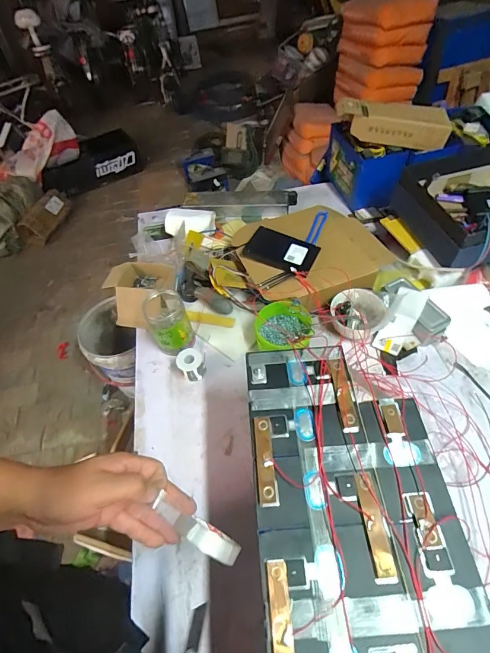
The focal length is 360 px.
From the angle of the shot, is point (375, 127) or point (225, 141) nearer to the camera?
point (375, 127)

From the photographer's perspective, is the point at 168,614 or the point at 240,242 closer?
the point at 168,614

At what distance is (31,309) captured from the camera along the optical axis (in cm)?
207.5

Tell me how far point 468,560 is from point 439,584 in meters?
0.042

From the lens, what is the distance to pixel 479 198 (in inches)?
34.91

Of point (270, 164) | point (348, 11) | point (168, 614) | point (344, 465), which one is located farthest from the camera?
point (270, 164)

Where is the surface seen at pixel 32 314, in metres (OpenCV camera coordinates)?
(-1.196, -0.065, 2.036)

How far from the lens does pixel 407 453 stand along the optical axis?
1.488ft

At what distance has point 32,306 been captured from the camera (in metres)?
2.112

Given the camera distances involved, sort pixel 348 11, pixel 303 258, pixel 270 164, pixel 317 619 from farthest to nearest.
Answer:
pixel 270 164, pixel 348 11, pixel 303 258, pixel 317 619

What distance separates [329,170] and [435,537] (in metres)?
1.019

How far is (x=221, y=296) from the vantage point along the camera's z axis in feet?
2.812

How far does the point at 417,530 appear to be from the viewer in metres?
0.399

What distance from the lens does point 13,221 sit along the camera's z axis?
222.6 cm

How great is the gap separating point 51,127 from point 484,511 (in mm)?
2875

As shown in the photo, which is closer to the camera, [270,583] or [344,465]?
[270,583]

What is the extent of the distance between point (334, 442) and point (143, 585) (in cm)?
37.6

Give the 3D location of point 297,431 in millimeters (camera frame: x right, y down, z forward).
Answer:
(69, 139, 477)

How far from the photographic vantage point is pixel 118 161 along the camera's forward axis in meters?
2.499

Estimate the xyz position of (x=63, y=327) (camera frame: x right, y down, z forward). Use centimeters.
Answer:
(-98.8, 0.8, 196.7)

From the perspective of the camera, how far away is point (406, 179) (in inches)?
34.97

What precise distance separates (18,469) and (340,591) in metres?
0.344

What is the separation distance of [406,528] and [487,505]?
284 mm
